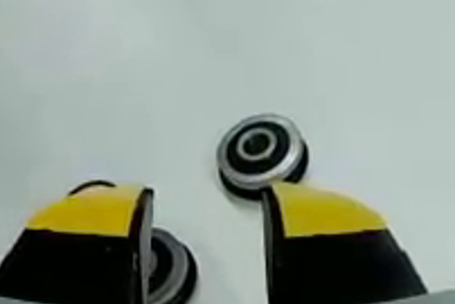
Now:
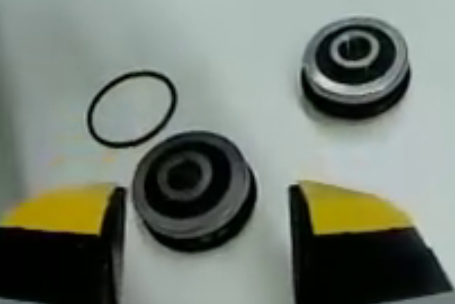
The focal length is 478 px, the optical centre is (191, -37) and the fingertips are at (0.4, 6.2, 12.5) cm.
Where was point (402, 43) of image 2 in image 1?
[296, 134]
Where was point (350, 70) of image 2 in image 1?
[254, 163]
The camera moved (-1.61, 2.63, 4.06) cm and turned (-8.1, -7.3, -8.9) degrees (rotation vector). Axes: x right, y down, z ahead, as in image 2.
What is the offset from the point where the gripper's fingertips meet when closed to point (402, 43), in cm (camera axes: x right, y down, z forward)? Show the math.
Match in image 1: (296, 134)
Lens distortion: too large to triangulate
Depth ~ 16.9 cm
Right of the camera ~ 8.1 cm
Down from the camera ~ 3.1 cm
Offset = (right, down, depth) - fingertips = (8.1, 3.1, 16.9) - (0.4, 6.2, 12.5) = (7.7, -3.1, 4.4) cm
Between the fingers? no
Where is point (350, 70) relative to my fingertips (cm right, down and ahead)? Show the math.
Match in image 1: (254, 163)
Lens distortion: too large to triangulate
Depth ~ 16.6 cm
Right of the camera ~ 5.8 cm
Down from the camera ~ 4.0 cm
Offset = (right, down, depth) - fingertips = (5.8, 4.0, 16.6) - (0.4, 6.2, 12.5) = (5.4, -2.2, 4.1) cm
Between the fingers? no
